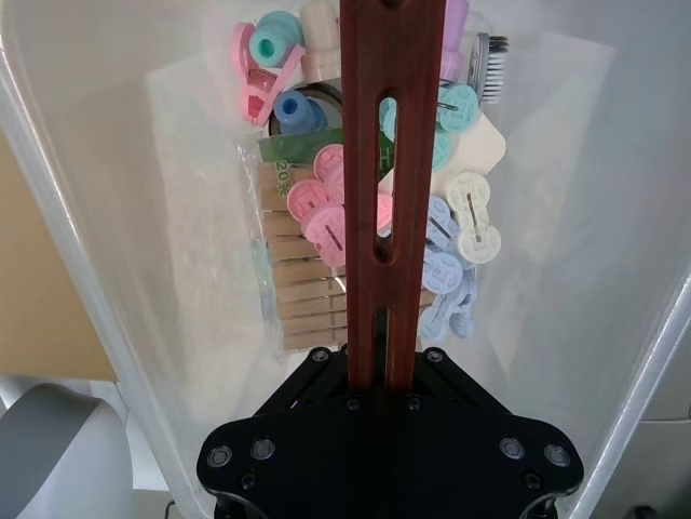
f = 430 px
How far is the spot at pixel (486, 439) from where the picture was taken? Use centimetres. approximately 11.0 centimetres
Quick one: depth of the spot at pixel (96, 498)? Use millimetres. approximately 476 millimetres
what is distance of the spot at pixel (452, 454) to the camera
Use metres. approximately 0.106 metres
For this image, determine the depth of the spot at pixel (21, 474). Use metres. approximately 0.400 metres
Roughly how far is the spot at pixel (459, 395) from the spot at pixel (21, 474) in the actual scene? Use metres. approximately 0.464 metres
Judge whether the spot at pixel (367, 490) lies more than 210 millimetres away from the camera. no
